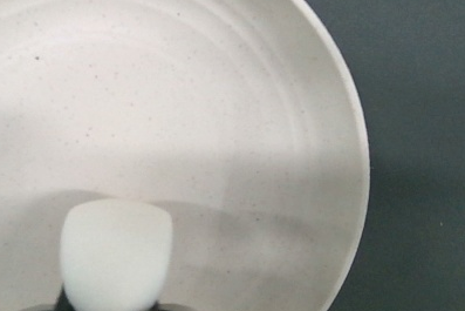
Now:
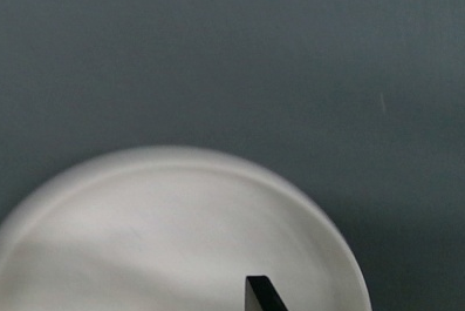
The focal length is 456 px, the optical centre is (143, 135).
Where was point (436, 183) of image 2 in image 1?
out of view
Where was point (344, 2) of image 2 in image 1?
out of view
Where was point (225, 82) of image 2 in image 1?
out of view
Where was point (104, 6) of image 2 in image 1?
out of view
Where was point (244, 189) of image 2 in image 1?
out of view
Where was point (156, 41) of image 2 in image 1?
out of view
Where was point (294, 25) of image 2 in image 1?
out of view
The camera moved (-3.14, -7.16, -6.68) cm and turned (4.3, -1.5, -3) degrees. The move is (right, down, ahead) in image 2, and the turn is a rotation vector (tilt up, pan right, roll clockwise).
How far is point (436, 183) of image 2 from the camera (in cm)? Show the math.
Same point in image 1: out of view, so can't triangulate
Estimated depth ≈ 23.6 cm
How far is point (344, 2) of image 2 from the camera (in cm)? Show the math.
Same point in image 1: out of view, so can't triangulate
Estimated depth ≈ 22.2 cm
